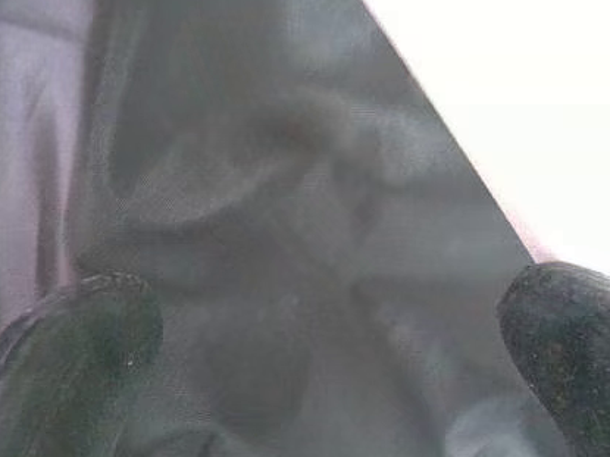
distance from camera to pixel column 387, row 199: 14.9 cm.
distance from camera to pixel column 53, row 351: 6.8 cm.
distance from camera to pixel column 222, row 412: 12.6 cm.
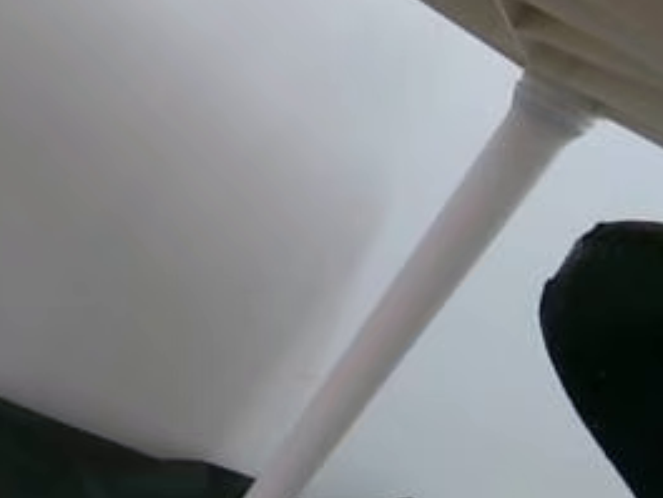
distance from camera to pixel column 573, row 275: 9.8 cm.
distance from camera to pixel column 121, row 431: 67.1 cm.
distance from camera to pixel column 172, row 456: 69.9 cm.
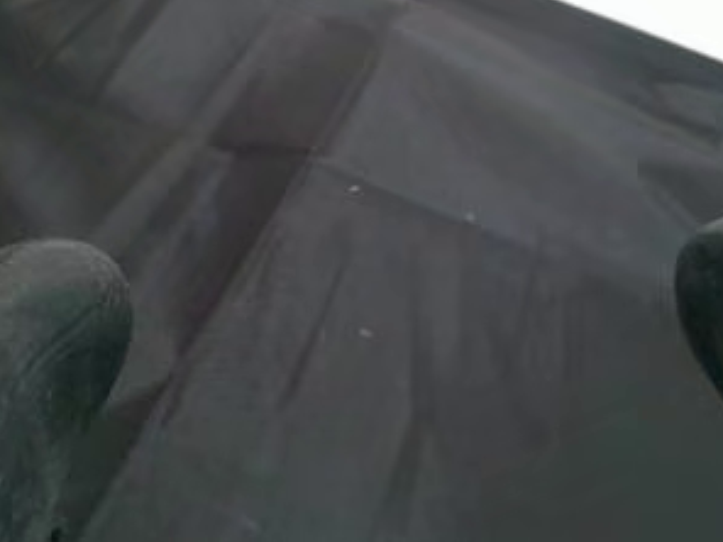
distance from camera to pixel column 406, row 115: 35.9 cm.
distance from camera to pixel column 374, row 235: 28.3 cm.
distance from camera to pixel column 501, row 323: 26.7 cm.
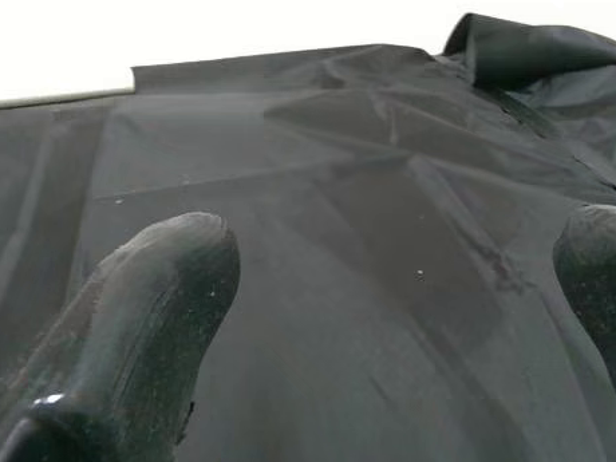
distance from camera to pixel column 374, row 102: 46.2 cm.
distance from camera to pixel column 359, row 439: 20.0 cm.
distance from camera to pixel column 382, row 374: 22.5 cm.
